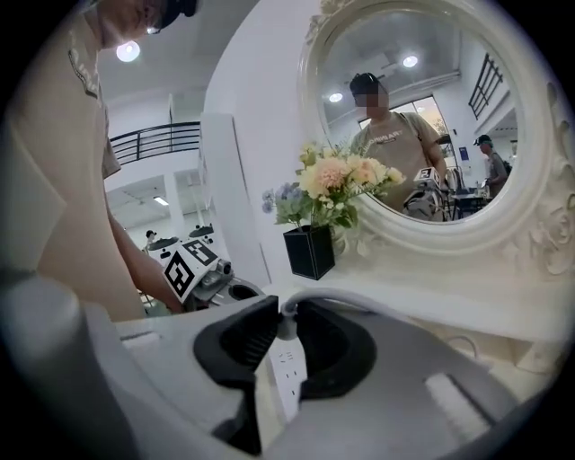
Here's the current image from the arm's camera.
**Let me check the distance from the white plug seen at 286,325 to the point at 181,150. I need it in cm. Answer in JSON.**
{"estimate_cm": 372.0}

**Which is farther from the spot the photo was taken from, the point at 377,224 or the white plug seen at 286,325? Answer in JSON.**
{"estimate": "point at 377,224"}

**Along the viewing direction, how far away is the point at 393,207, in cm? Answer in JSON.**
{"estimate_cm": 25.6}

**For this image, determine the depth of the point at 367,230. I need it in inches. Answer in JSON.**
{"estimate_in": 11.4}

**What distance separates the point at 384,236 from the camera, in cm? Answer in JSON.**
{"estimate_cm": 25.5}

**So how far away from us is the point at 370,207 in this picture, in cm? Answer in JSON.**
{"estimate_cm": 26.5}

